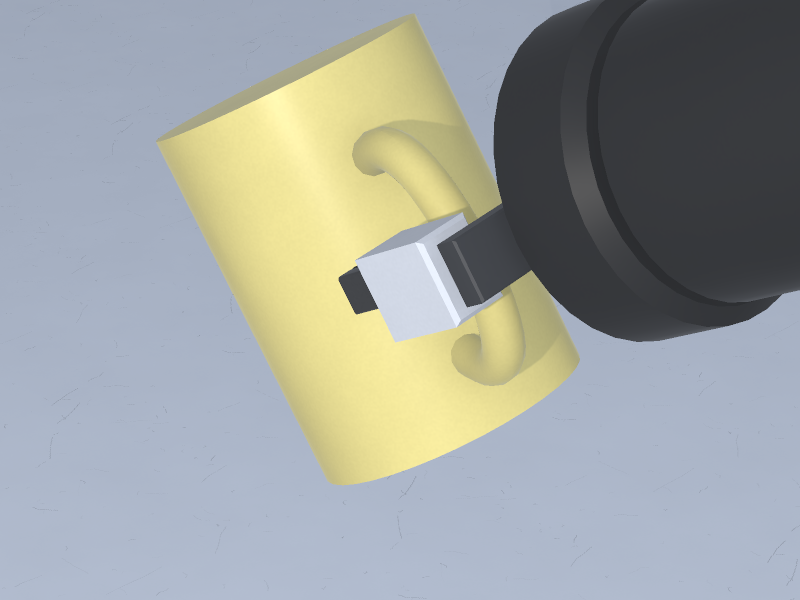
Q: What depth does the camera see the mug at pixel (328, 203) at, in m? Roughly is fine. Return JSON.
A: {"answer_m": 0.54}
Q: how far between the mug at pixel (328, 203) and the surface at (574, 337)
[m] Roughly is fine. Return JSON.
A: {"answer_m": 0.63}
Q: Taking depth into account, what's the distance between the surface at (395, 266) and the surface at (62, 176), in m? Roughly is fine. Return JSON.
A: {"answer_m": 0.90}
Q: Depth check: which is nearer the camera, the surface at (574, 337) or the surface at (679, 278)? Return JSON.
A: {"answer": "surface at (679, 278)"}
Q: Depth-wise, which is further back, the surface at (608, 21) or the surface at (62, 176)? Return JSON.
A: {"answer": "surface at (62, 176)"}
